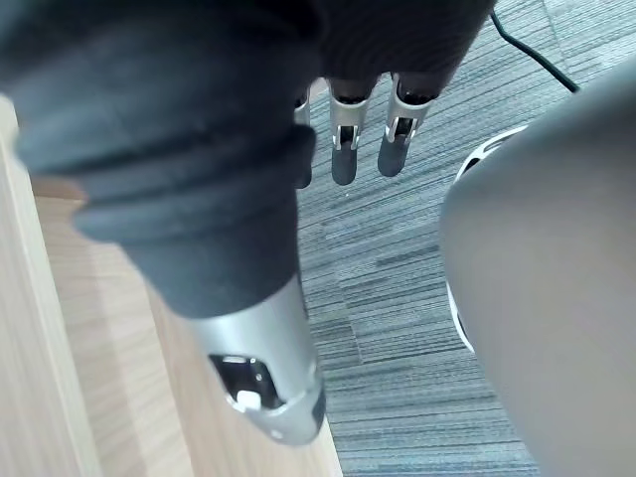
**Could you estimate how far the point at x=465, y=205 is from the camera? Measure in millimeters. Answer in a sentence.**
The point at x=465, y=205 appears at a camera distance of 88 millimeters.

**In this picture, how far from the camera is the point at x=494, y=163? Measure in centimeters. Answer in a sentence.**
The range from the camera to the point at x=494, y=163 is 8.3 centimeters.

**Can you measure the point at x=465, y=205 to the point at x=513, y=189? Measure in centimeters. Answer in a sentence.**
Taking depth into account, the point at x=465, y=205 and the point at x=513, y=189 are 1.4 centimeters apart.

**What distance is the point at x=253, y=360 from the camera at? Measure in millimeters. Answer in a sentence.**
Along the camera's viewing axis, the point at x=253, y=360 is 62 millimeters out.

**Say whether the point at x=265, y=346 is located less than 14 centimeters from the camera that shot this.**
yep

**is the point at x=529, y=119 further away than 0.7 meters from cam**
nope

